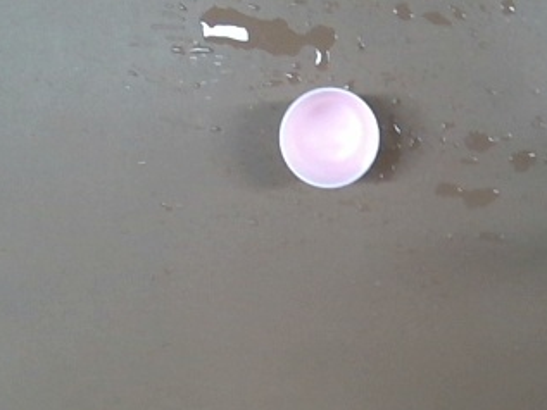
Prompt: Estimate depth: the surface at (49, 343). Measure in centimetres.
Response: 65.8 centimetres

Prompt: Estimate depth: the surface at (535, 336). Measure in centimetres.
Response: 61.1 centimetres

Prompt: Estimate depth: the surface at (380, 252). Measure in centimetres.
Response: 61.2 centimetres

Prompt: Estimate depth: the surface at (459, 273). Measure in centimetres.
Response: 60.8 centimetres

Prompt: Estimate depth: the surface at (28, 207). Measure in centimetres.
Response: 63.5 centimetres

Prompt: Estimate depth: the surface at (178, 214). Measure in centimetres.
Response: 62.4 centimetres

